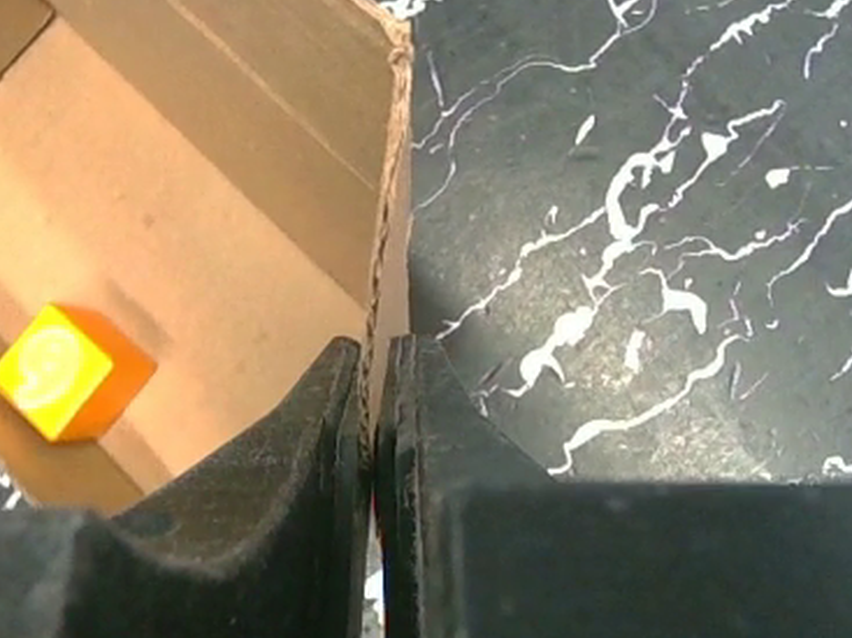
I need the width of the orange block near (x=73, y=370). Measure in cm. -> 3.7 centimetres
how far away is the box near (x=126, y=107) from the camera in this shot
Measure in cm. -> 29.4 centimetres
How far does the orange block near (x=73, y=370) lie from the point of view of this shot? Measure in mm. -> 254 millimetres
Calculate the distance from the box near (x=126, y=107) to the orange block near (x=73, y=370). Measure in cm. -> 8.9 centimetres
